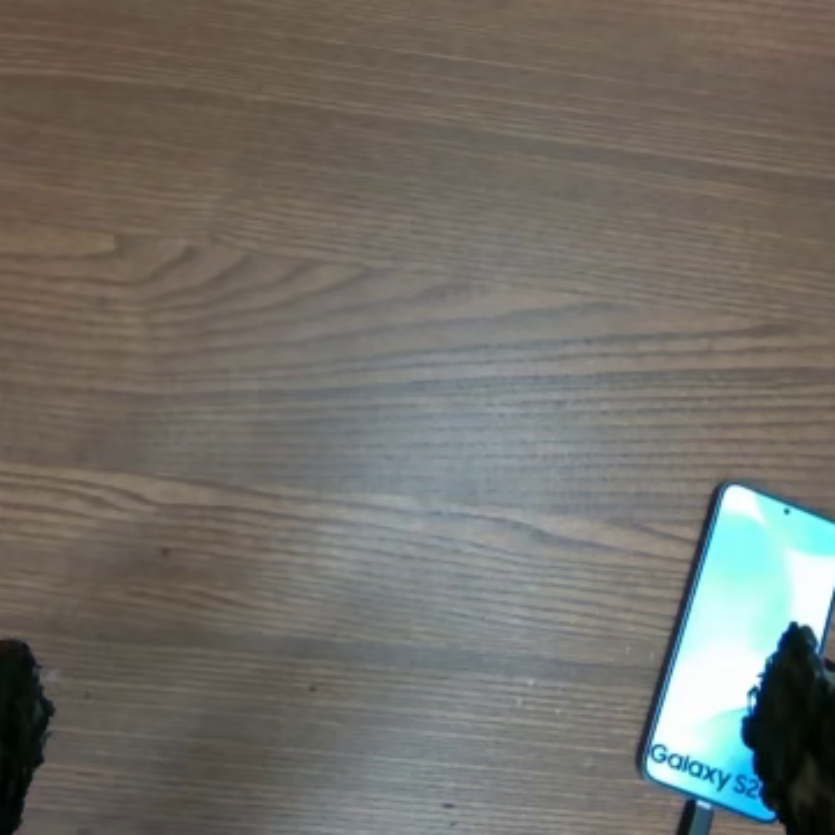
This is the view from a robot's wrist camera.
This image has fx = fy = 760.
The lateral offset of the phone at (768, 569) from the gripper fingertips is 189 mm right.
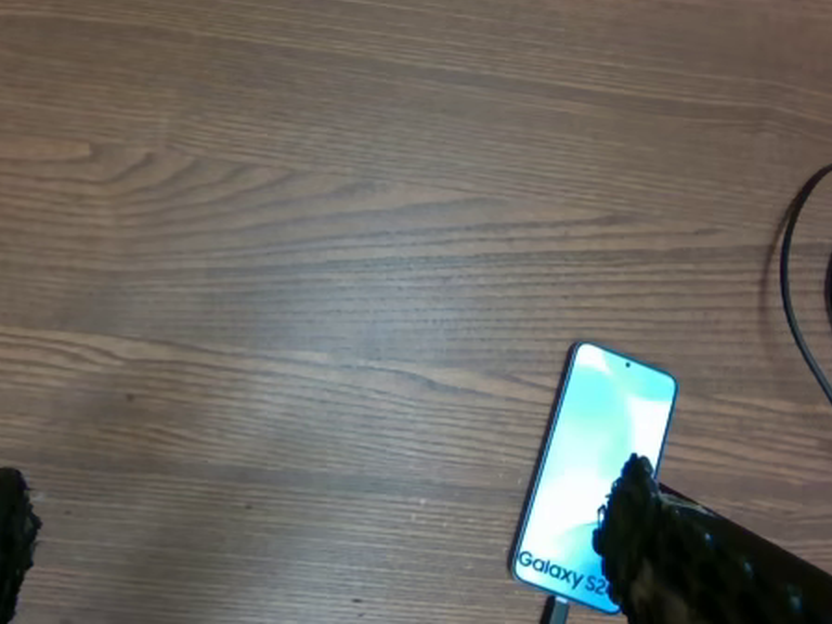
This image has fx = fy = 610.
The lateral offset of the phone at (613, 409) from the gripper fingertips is 189 mm right.
